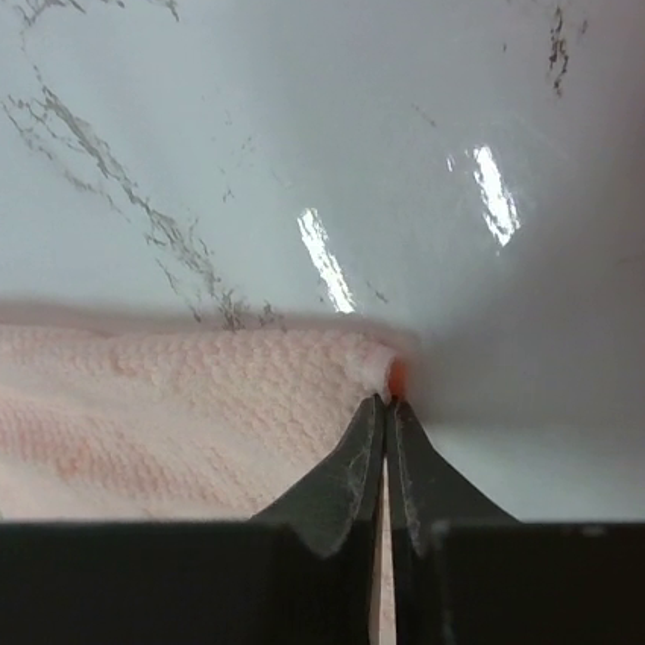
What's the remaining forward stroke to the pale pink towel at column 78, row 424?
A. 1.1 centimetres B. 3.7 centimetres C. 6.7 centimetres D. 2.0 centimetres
B

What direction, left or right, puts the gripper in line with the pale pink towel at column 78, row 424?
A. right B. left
B

